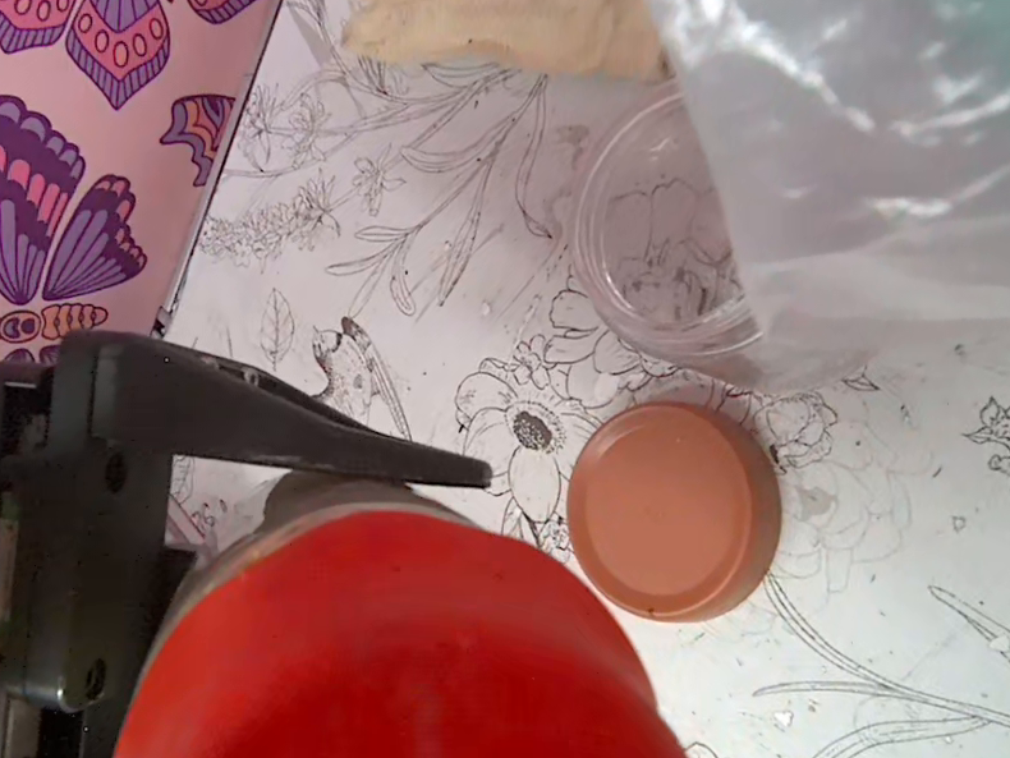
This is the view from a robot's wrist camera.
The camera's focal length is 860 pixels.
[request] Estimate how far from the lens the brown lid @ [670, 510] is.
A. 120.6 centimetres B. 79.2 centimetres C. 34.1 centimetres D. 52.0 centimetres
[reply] C.
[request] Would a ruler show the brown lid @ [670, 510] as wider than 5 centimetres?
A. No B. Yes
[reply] B.
